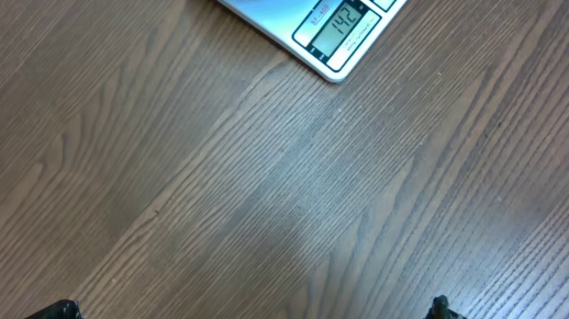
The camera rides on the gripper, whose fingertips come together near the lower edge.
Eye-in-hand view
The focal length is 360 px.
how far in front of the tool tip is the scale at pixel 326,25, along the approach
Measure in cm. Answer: 29.2cm
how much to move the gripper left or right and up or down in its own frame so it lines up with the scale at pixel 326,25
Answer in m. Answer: 0.068m right, 0.065m up
